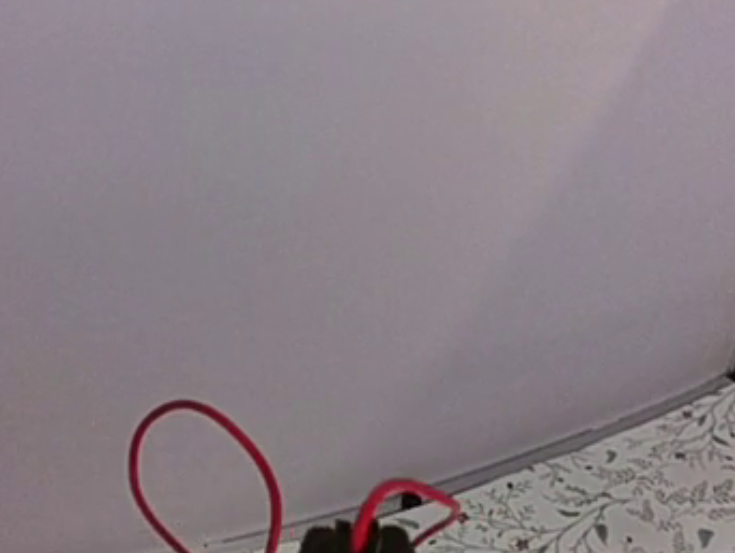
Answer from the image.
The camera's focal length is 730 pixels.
Looking through the camera, point (89, 272) is about 56.4 cm away.
Point (97, 26) has a depth from the camera of 48.8 cm.
The estimated depth of point (523, 480) from the camera is 82.1 cm.
Going straight from point (327, 480) to point (89, 272) covers 34.8 cm.
The estimated depth of point (282, 203) from the camera is 61.0 cm.
